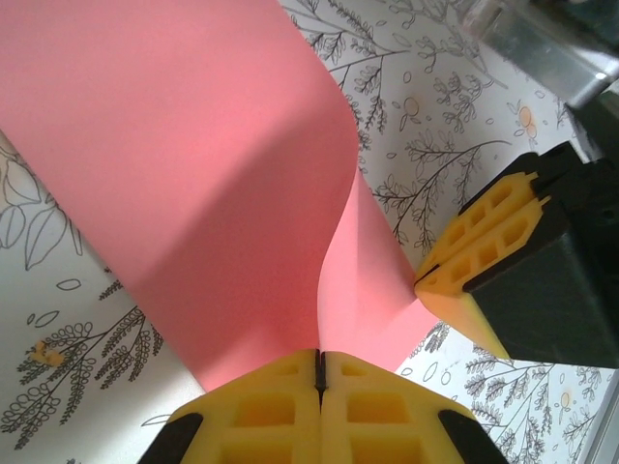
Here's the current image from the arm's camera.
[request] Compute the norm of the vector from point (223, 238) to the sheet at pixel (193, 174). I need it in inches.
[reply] about 0.9in
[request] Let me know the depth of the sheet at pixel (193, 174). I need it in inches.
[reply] about 4.8in
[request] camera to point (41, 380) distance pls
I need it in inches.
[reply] about 4.0in
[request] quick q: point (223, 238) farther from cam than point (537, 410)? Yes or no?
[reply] no
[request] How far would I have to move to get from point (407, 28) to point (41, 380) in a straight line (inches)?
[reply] about 7.7in
